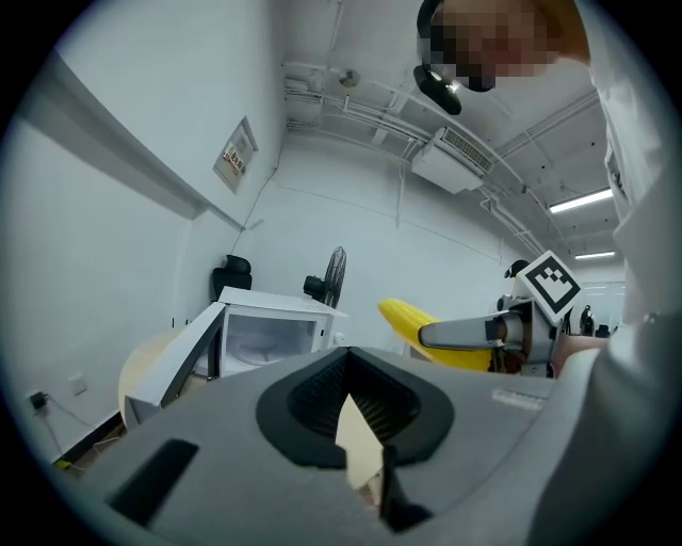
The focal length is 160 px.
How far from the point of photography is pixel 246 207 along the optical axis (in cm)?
148.5

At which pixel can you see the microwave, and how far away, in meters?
(272, 332), 0.698 meters

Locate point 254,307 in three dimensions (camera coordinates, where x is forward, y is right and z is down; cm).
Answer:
(41.2, -25.4, 10.6)

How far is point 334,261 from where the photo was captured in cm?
132.0

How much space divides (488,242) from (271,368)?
380.0 cm

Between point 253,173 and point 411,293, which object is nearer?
point 253,173

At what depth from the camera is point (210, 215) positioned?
3.340ft

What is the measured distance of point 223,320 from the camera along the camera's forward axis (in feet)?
1.116

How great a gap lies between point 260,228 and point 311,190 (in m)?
0.785

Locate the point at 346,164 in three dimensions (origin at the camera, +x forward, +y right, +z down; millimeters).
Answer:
(1985, 34, -1452)

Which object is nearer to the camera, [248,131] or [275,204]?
[248,131]

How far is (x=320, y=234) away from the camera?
1866mm

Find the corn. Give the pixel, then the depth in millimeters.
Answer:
(410, 319), 182 millimeters

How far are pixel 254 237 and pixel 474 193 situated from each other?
12.642ft

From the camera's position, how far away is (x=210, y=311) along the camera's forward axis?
274 millimetres

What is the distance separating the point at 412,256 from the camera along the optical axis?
2107 mm

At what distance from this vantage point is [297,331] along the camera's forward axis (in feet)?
2.093

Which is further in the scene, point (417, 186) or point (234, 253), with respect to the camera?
point (417, 186)

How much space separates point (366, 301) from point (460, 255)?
180.4 centimetres
